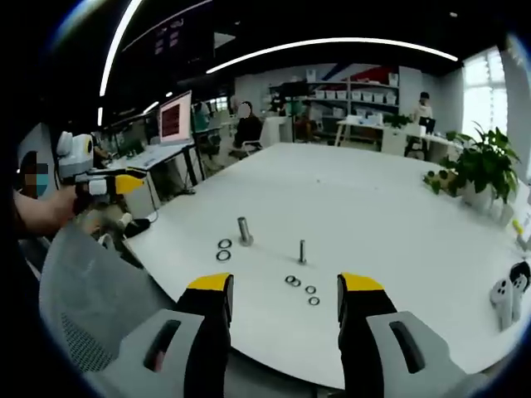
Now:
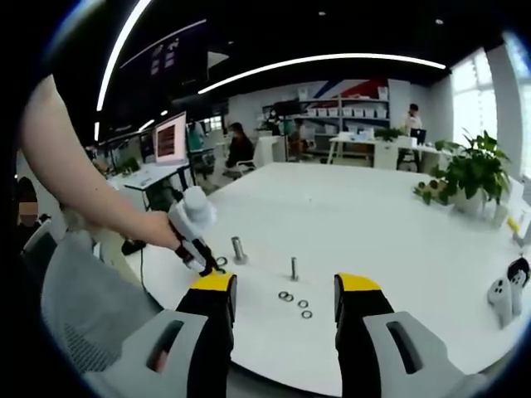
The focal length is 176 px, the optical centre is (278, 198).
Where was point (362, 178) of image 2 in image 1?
[370, 163]
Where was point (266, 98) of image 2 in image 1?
[273, 78]
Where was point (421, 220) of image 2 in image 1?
[429, 210]
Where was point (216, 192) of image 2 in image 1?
[221, 172]
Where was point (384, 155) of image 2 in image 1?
[392, 141]
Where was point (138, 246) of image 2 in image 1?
[141, 228]
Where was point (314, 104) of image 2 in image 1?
[322, 86]
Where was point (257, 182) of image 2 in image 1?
[264, 163]
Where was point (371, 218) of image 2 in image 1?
[379, 204]
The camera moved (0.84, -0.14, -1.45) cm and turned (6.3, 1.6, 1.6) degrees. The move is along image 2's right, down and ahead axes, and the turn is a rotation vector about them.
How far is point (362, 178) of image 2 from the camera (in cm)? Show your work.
Same point in image 1: (370, 163)
Lens distortion: too large to triangulate
Depth ~ 86.3 cm
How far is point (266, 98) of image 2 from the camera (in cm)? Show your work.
Same point in image 1: (273, 78)
Lens distortion: too large to triangulate
Depth ~ 543.7 cm
